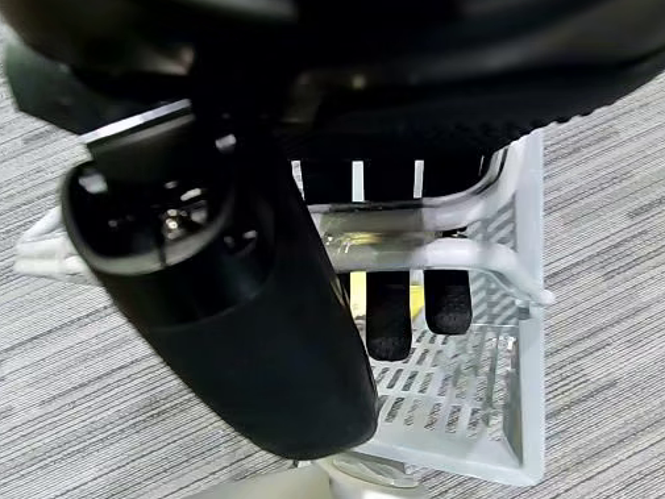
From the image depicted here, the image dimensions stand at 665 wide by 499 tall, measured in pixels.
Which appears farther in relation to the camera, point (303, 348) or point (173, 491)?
point (173, 491)

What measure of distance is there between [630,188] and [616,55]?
749 millimetres

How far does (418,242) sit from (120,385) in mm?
645

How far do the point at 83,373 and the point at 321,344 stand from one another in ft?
2.28

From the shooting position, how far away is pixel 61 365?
2.051 feet

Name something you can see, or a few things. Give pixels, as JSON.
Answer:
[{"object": "basket handle", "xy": [440, 250]}]

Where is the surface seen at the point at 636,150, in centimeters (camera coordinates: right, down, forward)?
(51.4, -16.7, 65.5)

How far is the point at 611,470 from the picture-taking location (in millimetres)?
509

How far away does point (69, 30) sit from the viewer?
46mm

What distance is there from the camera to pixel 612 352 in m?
0.56

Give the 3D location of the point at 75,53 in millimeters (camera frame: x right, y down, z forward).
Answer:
(-28, -21, 48)

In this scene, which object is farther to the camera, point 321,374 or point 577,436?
point 577,436

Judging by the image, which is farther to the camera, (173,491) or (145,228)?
(173,491)

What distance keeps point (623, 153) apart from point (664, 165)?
69mm

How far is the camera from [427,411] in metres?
0.27

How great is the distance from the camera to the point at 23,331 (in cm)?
64.7

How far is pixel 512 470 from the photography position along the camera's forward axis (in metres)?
0.22

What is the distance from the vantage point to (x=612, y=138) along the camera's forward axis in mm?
665
